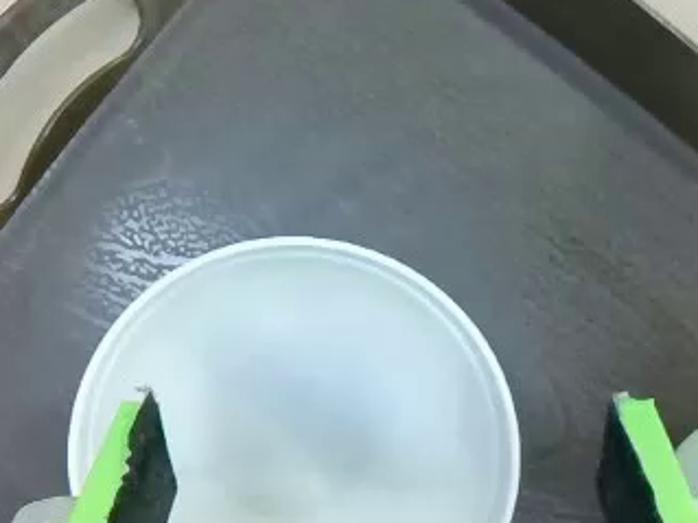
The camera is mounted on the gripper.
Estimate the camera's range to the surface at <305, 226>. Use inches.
approximately 10.0 in
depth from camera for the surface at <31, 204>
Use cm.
approximately 24.5 cm
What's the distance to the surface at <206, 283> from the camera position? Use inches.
approximately 7.8 in
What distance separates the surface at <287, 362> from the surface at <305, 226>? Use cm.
approximately 4.9 cm
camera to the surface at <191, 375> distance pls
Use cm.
approximately 21.7 cm
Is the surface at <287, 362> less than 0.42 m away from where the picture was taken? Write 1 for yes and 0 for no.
1
